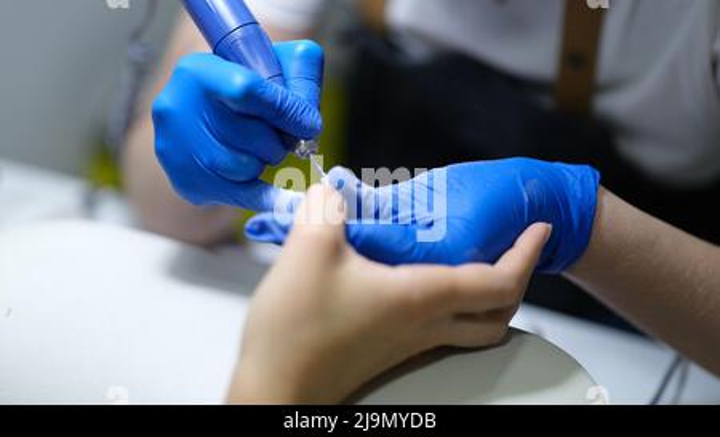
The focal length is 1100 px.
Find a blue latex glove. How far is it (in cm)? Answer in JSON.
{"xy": [464, 213], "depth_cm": 55.4}
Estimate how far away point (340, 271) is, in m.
0.500
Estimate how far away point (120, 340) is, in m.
0.585
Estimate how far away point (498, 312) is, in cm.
55.1
